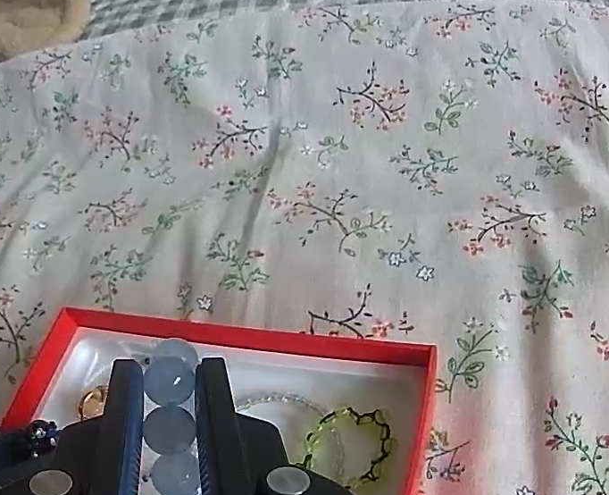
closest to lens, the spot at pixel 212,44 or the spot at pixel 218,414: The spot at pixel 218,414
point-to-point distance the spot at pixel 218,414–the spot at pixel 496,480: 16.7 centimetres
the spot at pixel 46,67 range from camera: 46.6 centimetres
